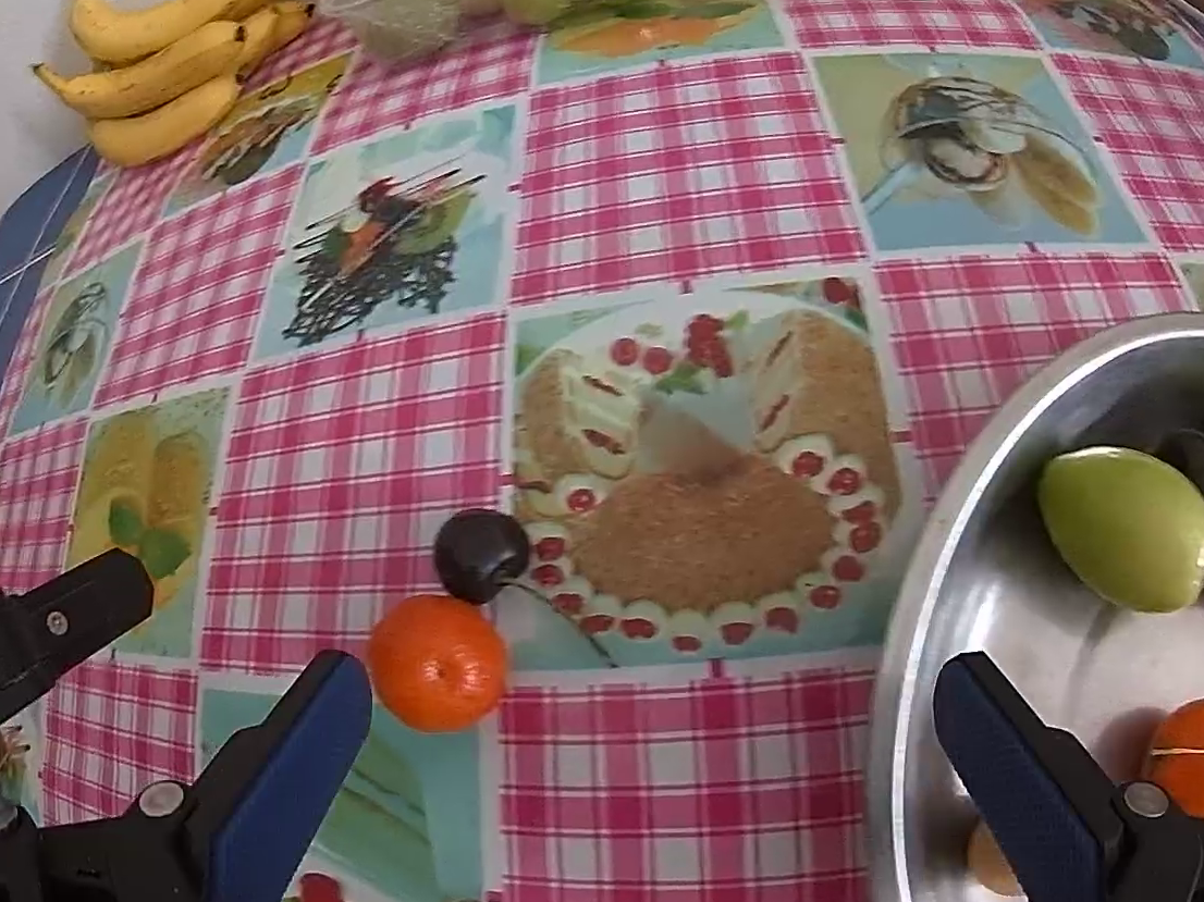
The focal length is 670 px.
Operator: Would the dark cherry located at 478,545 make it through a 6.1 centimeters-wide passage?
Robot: yep
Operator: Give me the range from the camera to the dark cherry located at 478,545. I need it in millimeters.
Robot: Approximately 171 millimeters.
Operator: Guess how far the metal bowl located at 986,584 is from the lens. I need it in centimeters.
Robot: Around 15.4 centimeters.
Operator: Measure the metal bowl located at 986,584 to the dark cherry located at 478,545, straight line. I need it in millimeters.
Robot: Roughly 133 millimeters.
